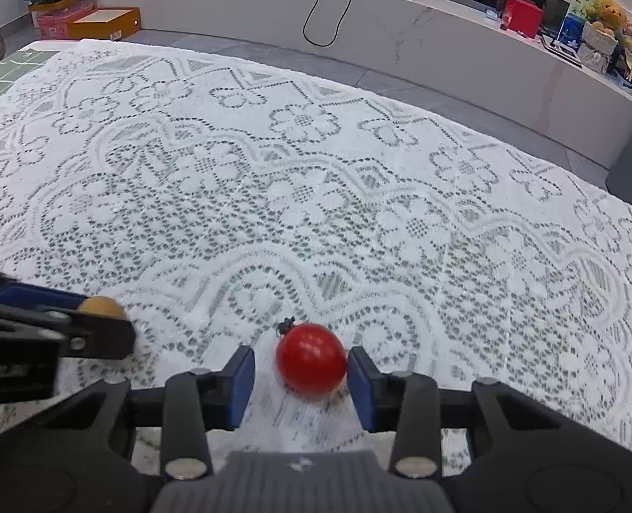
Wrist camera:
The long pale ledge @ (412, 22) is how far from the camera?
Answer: Its depth is about 114.2 centimetres.
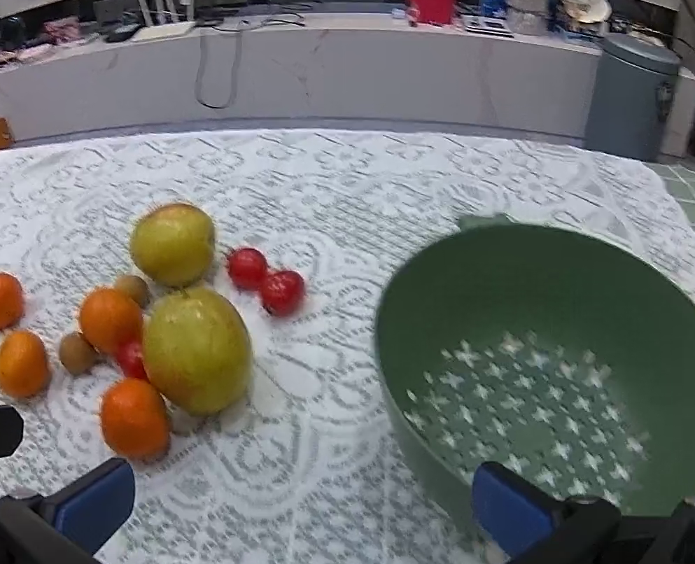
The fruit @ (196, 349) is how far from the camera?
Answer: Its depth is about 27.0 centimetres.
